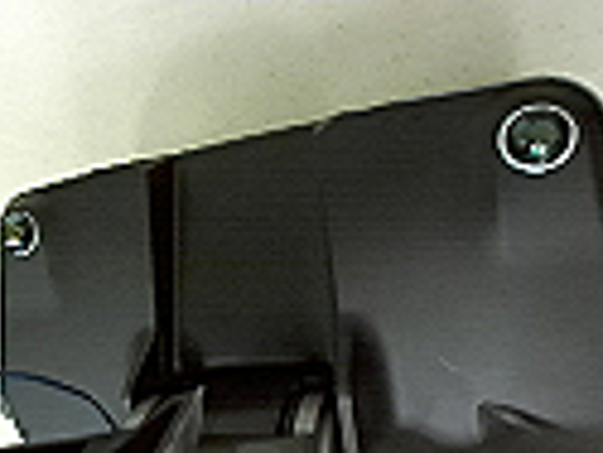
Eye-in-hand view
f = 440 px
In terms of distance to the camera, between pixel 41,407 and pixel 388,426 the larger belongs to pixel 41,407.
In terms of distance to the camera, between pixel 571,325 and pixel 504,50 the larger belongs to pixel 504,50.
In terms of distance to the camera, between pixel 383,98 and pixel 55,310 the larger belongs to pixel 383,98.
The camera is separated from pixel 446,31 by 0.640 m.
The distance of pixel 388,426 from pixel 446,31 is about 0.543 m.
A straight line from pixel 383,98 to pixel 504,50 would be 0.173 m long.
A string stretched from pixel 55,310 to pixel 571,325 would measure 0.517 m.
